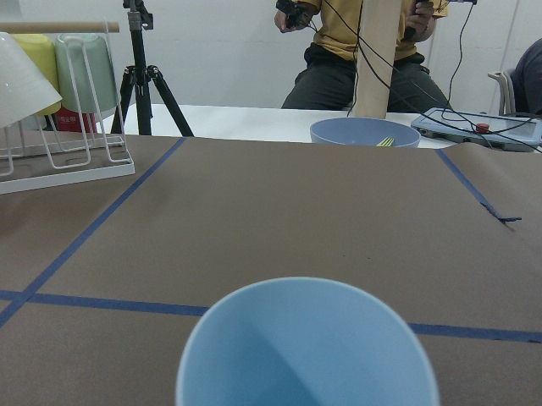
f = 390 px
Relative to the camera, the point at (x=365, y=177) sits at a depth of 50.4 cm.
The depth of the point at (x=19, y=72) is 40.8 cm.
The depth of the point at (x=218, y=41) is 233.8 cm.
The camera's distance to the point at (x=502, y=169) comes out to 53.2 cm.
In this image, the depth of the point at (x=341, y=163) is roughly 54.6 cm.
The distance from the point at (x=218, y=41) to the point at (x=433, y=337) is 237.1 cm.
